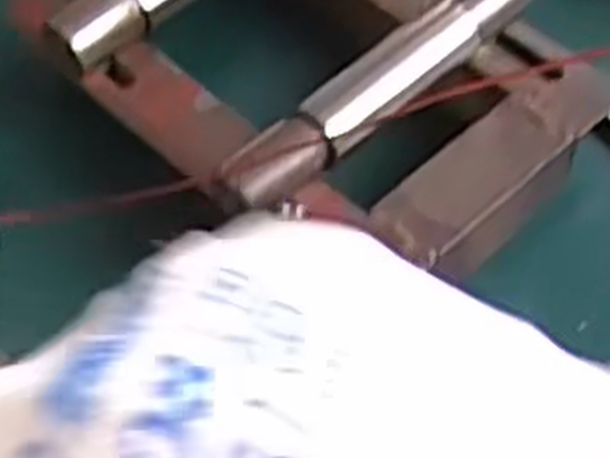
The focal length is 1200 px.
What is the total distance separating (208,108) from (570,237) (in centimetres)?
13.8

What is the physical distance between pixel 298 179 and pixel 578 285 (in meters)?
0.107

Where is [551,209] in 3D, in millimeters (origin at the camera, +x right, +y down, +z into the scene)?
(89, -7, 442)

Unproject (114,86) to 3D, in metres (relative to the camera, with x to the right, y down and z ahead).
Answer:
(-0.069, -0.051, 0.436)

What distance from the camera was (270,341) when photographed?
13.3 centimetres

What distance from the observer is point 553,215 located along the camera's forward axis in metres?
0.442

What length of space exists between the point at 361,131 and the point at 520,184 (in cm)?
5.7

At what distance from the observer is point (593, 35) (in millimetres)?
480

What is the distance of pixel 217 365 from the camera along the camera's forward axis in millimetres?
128

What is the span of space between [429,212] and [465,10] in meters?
0.078

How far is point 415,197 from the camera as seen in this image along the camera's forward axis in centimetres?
40.5

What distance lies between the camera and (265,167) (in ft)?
1.279

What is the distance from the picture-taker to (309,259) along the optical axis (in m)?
0.150

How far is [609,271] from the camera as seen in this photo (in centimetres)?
42.5

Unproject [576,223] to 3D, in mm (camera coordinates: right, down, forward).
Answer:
(98, -2, 439)

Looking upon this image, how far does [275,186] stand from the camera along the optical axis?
39.0 cm

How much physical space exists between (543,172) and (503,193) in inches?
0.80

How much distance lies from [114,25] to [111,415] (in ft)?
1.074
